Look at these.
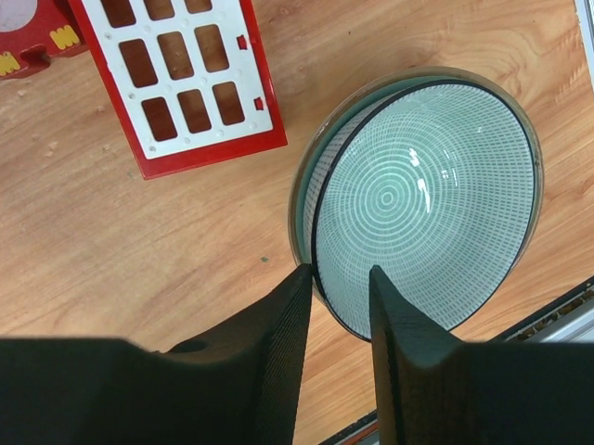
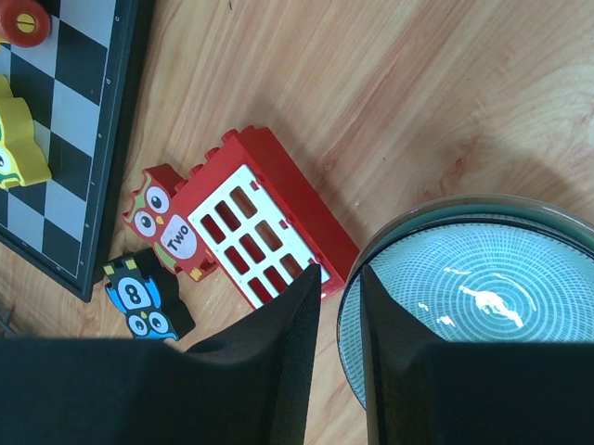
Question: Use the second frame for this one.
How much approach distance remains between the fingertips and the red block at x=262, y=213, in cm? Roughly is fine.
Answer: 5 cm

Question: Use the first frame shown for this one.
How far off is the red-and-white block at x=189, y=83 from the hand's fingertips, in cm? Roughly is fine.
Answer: 10 cm

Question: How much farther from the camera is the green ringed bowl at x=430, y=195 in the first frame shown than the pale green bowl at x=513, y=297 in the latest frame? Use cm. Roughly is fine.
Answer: 3 cm

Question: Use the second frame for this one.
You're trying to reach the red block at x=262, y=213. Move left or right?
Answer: left

